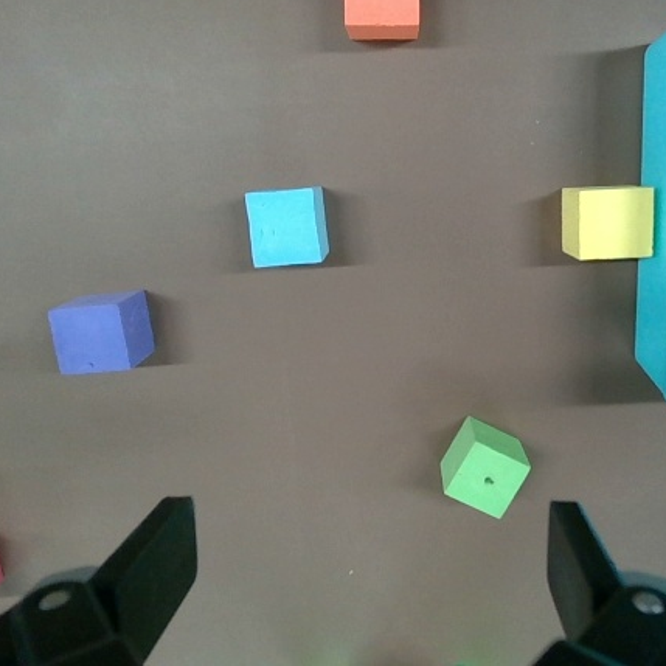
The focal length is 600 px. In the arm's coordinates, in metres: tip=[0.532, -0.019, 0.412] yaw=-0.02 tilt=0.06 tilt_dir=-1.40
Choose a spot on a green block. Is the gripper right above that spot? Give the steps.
Green block: at (485, 468)
Spot straight below the gripper: (395, 280)
Gap right in the image ~ 0.079 m
Gap up in the image ~ -0.166 m
Image right, in the arm's axes = (cos(yaw), sin(yaw)) = (cos(-0.02), sin(-0.02)) = (1.000, -0.020)
Image up, in the arm's axes = (-sin(yaw), cos(yaw)) = (0.020, 1.000)
Move = gap right * image right + gap up * image up = 0.079 * (1.000, -0.020) + (-0.166) * (0.020, 1.000) = (0.076, -0.168) m
Target = tip + move = (0.532, -0.019) + (0.076, -0.168) = (0.608, -0.187) m
Distance to move = sqrt(0.076**2 + (-0.168)**2) = 0.184 m
Lined up (within 0.02 m)? 0.184 >= 0.02, so no
